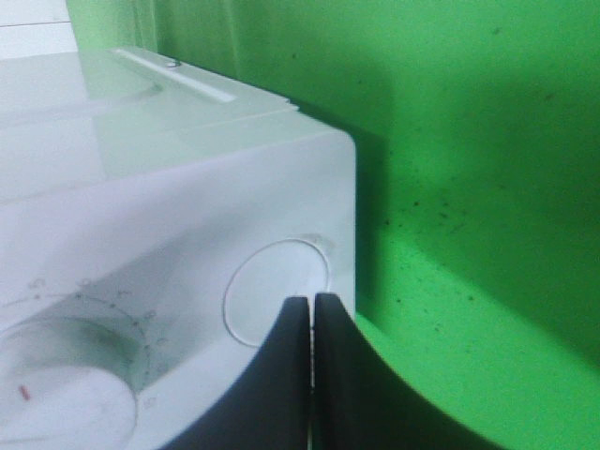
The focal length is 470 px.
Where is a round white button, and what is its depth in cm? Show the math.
Pixel: (273, 282)
Opposite edges: (225, 325), (318, 249)
Size in pixels = √((318 − 225)² + (325 − 249)²) = 120 px
Physical size ≈ 3.3 cm
Depth = focal length × physical size ÷ size in pixels = 470 × 3.3 ÷ 120 = 12.9 cm
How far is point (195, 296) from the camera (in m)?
0.120
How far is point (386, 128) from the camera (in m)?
0.148
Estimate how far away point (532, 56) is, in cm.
10.2
